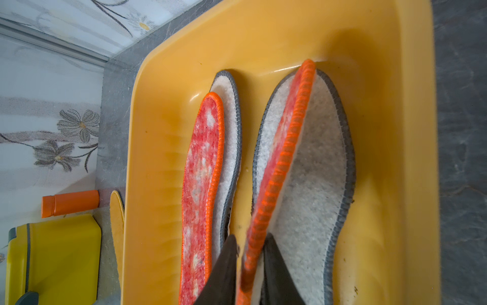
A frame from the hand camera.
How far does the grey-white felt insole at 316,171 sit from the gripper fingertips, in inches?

2.7 in.

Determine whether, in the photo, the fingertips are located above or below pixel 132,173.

Below.

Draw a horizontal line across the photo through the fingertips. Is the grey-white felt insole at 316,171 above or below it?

Above.

